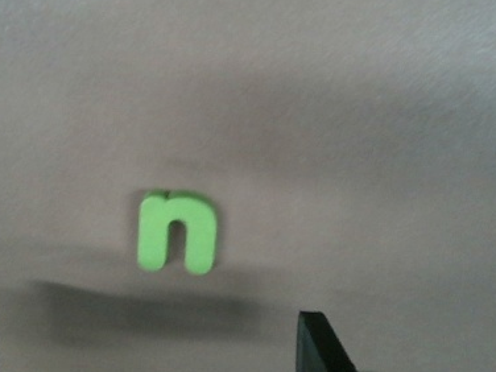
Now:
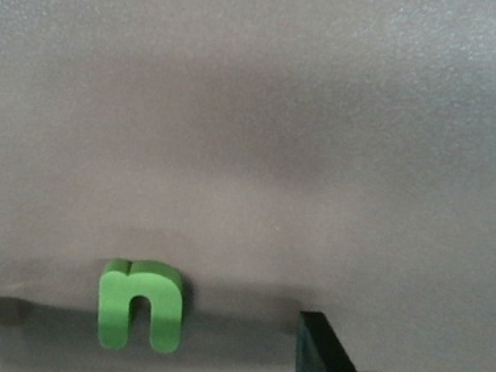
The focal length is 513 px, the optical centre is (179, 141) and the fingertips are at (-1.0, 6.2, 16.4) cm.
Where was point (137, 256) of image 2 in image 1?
[174, 187]
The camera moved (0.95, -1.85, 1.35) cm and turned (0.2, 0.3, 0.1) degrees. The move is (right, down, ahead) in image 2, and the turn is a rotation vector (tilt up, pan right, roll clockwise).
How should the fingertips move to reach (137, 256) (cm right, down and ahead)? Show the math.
Same point in image 1: (174, 187)
Lens distortion: small
Without the rotation = (174, 187) rotated by (-0.2, -0.3, -0.1) degrees = (171, 189)
Disparity in y = 189 - 256 = -67 px
Pixels from centre = 189 - 141 = 48 px
Depth = (focal length * move down - pixels from centre * move ahead) / disparity = (513 * (-1.85) - 48 * 1.35) / (-67) = (-949.05 - 64.8) / (-67) = -1013.85 / (-67) = 15.1 cm
Right of the camera = (x - centre x) * depth / focal length = (137 - 179) * 15.1 / 513 = -1.2 cm
Down from the camera = (y - centre y) * depth / focal length = (256 - 141) * 15.1 / 513 = 3.4 cm
Offset = (right, down, depth) - fingertips = (-1.2, 3.4, 15.1) - (-1.0, 6.2, 16.4) = (-0.2, -2.8, -1.3) cm
Would closing now pinch that exact spot? no
